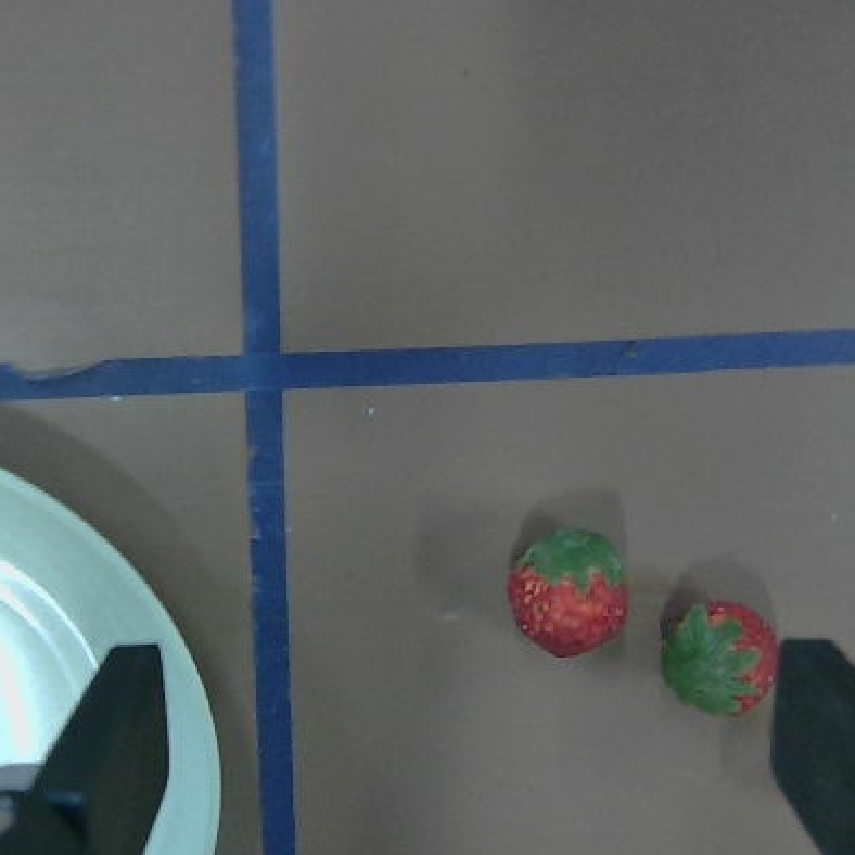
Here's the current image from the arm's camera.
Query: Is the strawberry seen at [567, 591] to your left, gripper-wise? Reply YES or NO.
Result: NO
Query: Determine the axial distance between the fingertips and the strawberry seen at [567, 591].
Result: 102 mm
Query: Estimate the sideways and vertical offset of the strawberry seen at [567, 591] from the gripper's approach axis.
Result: right: 31 mm / down: 26 mm
